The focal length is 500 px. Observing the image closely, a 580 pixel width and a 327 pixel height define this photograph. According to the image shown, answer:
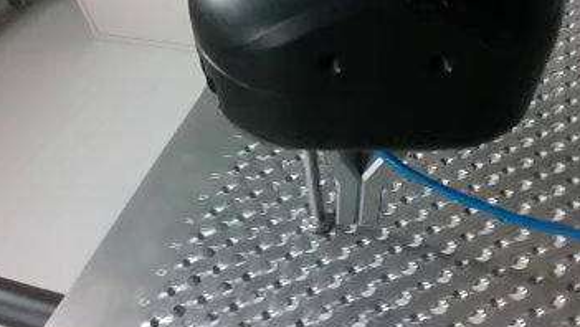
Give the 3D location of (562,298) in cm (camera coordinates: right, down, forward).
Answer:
(15.0, 7.4, 26.6)

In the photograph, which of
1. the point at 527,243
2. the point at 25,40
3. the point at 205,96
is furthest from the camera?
the point at 25,40

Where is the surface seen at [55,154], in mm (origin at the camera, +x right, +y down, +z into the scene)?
(-633, -23, 1408)

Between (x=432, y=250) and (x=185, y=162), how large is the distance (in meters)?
0.18

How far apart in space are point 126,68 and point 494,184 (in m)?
1.48

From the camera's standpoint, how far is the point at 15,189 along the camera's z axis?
1347 mm

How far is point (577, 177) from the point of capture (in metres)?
0.32

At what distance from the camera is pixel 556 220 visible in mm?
299

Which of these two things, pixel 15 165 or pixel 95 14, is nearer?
pixel 15 165

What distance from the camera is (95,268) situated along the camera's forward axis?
12.45 inches

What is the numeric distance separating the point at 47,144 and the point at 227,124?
121.6 cm

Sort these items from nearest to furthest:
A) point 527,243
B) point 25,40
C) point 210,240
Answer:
1. point 527,243
2. point 210,240
3. point 25,40

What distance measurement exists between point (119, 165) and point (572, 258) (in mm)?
1228

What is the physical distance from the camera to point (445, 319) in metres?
0.27

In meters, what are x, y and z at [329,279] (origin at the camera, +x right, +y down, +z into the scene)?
(0.023, 0.068, 0.291)

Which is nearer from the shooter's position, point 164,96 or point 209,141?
point 209,141

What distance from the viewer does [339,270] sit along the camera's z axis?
0.29m

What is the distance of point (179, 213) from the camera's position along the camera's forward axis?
33.8cm

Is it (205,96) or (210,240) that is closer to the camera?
(210,240)

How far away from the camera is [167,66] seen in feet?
5.25

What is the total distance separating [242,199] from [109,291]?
9.8 cm

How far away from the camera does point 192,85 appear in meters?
1.53

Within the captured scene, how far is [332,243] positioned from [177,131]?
159mm
